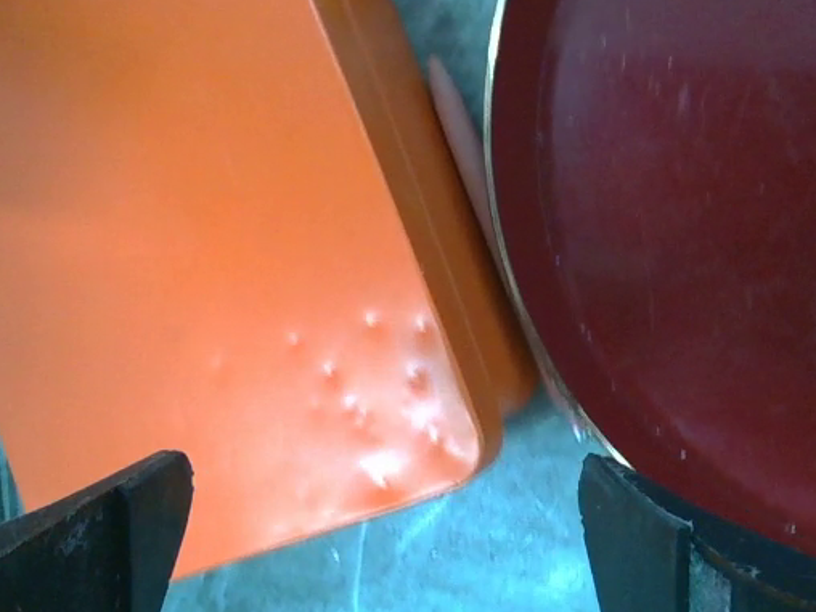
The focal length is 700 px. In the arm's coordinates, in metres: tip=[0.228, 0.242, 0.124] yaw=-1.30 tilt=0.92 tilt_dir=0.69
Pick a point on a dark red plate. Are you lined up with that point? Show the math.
Dark red plate: pixel (783, 166)
Where the gripper would land if lowered straight down: (471, 441)
Error right in the image ≈ 0.073 m
Error up in the image ≈ 0.079 m
Image right, in the arm's axes = (cos(yaw), sin(yaw)) = (cos(-1.30), sin(-1.30)) = (0.267, -0.964)
Image up, in the arm's axes = (-sin(yaw), cos(yaw)) = (0.964, 0.267)
Move = error right × image right + error up × image up = 0.073 × (0.267, -0.964) + 0.079 × (0.964, 0.267) = (0.096, -0.049) m
Goal = tip + move = (0.228, 0.242) + (0.096, -0.049) = (0.324, 0.193) m
Length of the move = √(0.096² + (-0.049)²) = 0.108 m
Lined up (within 0.02 m)? 0.108 ≥ 0.02, so no
